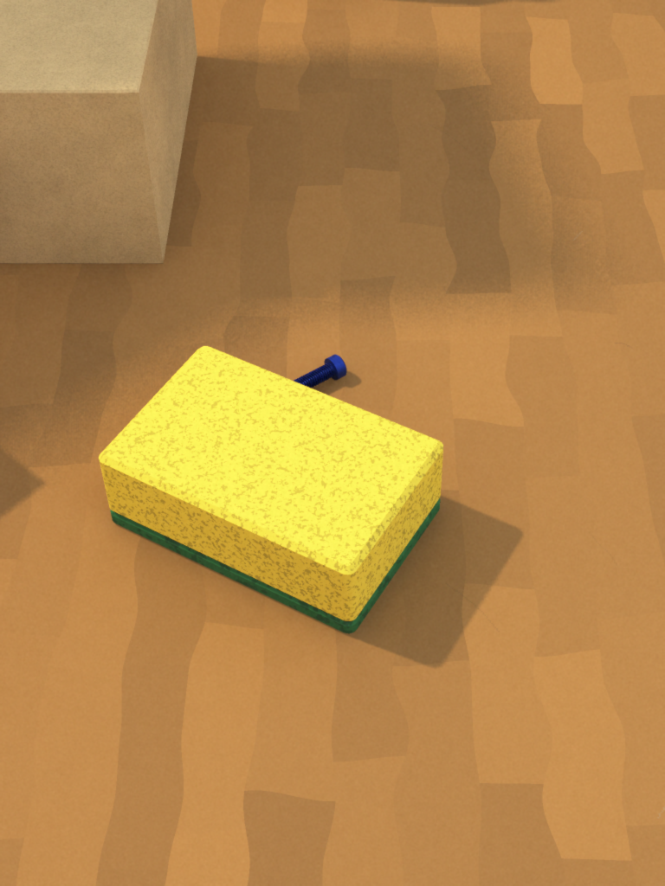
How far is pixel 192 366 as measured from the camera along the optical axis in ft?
1.594

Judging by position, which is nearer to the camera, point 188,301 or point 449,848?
point 449,848

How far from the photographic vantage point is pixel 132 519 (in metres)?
0.474

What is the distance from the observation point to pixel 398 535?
452 millimetres

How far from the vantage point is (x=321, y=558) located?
1.405 feet

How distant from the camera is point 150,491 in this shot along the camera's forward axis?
454 millimetres

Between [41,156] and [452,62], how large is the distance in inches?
9.26

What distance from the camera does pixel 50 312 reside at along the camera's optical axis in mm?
559

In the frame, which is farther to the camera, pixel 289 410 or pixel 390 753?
pixel 289 410

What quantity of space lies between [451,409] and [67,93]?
0.615ft

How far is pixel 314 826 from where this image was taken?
40.5 cm

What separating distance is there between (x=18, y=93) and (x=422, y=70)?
23.1 cm

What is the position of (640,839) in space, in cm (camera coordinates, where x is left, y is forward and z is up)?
(-9.0, 40.0, -11.6)

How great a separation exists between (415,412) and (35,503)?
0.144 m

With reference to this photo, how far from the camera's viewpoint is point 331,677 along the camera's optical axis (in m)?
0.439

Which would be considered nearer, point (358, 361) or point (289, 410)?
point (289, 410)

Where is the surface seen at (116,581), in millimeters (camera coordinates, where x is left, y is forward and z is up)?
(74, 467, -47)
